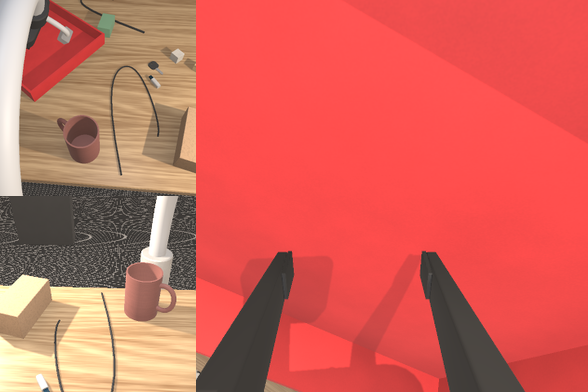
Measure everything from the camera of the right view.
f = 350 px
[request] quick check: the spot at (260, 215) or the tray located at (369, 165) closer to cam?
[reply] Pretty sure it's the tray located at (369, 165).
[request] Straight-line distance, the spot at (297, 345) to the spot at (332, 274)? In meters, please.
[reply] Approximately 0.086 m.
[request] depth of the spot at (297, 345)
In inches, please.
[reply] Looks like 9.3 in.
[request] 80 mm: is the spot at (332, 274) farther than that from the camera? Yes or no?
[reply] yes
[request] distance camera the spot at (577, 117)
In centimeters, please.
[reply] I'd estimate 9.3 cm.
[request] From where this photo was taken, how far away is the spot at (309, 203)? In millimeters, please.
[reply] Depth: 141 mm.
